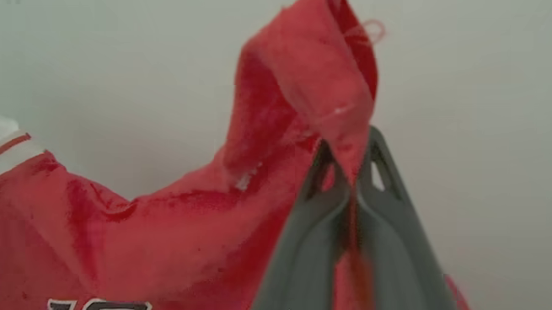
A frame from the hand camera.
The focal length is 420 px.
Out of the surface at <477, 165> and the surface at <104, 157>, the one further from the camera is the surface at <104, 157>.
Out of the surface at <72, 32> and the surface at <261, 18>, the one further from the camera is the surface at <72, 32>.
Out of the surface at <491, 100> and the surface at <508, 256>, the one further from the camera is the surface at <508, 256>.
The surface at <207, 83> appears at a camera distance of 30.2 cm.
